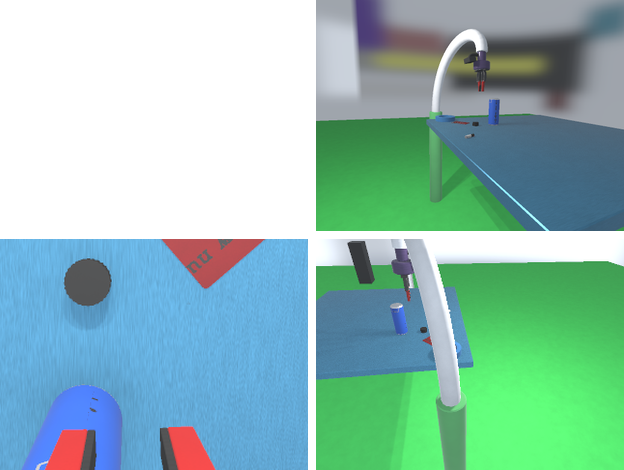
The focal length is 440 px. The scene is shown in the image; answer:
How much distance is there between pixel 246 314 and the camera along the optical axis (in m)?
0.31

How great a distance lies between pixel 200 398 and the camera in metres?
0.32

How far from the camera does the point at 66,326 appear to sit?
301 millimetres

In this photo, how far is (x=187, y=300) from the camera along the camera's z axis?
302 millimetres

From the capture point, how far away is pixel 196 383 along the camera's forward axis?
1.039 ft

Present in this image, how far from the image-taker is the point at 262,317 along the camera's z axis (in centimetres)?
30.8

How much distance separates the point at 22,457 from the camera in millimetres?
323

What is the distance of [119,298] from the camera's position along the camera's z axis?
11.75 inches
